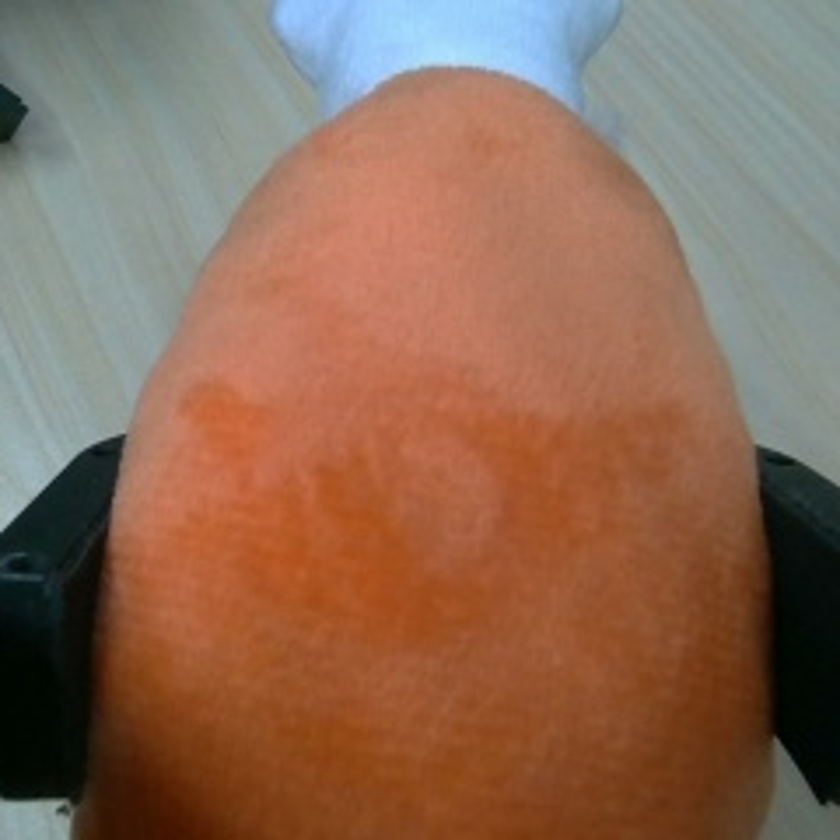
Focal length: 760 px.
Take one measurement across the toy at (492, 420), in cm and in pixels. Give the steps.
True span ≈ 6.1 cm
Edges: (134, 420), (743, 420)
Apparent span = 743 - 134 = 609 px
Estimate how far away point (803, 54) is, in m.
0.235
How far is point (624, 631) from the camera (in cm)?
6.3
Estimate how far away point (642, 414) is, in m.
0.068
